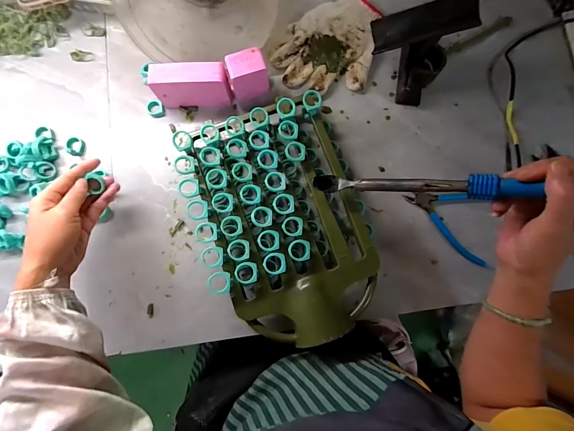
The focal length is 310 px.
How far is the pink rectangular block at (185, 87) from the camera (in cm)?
45.7
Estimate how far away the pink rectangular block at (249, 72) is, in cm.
46.2
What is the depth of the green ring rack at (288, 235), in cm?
42.9
